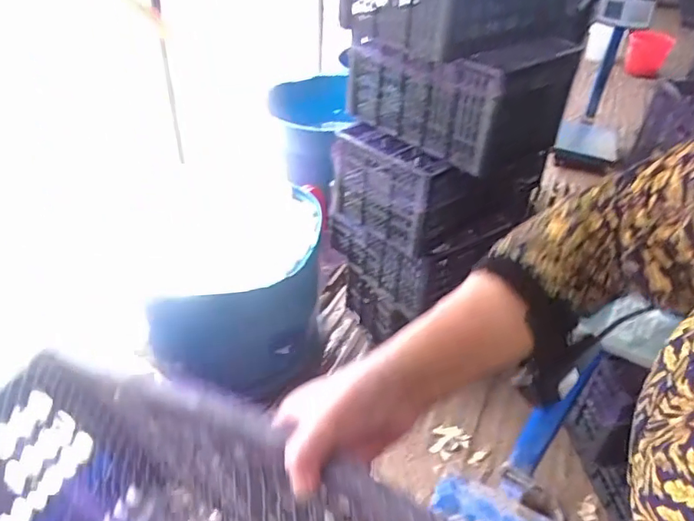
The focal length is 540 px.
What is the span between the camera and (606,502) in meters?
1.23

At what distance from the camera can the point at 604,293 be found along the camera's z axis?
0.37 m

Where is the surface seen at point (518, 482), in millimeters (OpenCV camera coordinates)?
(381, 492, 1196)

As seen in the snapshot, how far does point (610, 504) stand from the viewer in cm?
121.9

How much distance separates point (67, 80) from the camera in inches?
39.34

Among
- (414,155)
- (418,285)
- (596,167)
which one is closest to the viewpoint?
(414,155)

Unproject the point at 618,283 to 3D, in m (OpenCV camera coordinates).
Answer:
(0.184, 0.016, 0.364)

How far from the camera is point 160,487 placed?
54.5cm

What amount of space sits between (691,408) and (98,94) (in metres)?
1.17

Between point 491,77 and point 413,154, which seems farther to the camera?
point 413,154

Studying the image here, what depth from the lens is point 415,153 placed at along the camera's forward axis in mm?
1183

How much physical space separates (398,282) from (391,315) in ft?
0.28

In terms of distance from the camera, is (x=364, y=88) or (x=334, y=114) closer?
(x=364, y=88)

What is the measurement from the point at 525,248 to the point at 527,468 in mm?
919

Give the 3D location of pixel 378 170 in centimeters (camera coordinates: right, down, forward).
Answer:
(7.0, -19.5, 117.5)

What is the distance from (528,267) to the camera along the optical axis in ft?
1.22

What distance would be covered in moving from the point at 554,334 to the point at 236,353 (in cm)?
99.8

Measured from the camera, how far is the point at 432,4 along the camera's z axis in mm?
887

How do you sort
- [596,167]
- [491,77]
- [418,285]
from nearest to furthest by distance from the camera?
[491,77] < [418,285] < [596,167]

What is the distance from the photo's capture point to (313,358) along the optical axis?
1.46m

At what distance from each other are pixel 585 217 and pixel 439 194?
76.1 cm

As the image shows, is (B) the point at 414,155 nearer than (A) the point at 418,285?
Yes

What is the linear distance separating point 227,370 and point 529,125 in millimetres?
889
